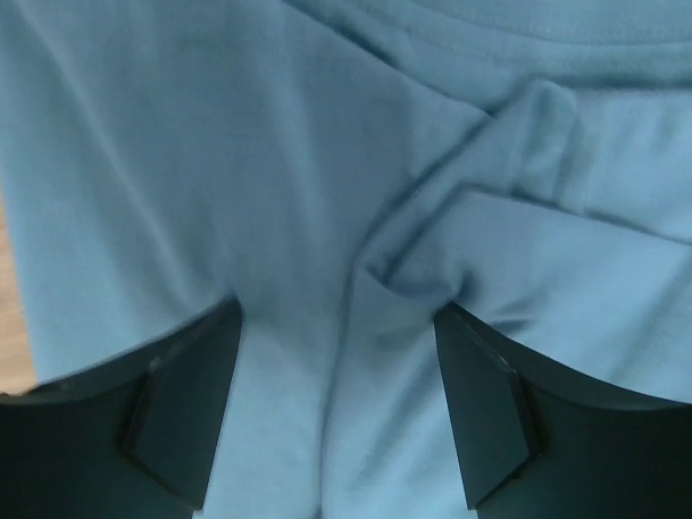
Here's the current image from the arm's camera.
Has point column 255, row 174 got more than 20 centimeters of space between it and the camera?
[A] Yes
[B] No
[B]
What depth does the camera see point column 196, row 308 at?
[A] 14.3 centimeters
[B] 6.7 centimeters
[A]
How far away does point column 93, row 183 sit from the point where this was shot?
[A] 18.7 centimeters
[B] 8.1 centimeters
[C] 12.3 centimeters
[C]
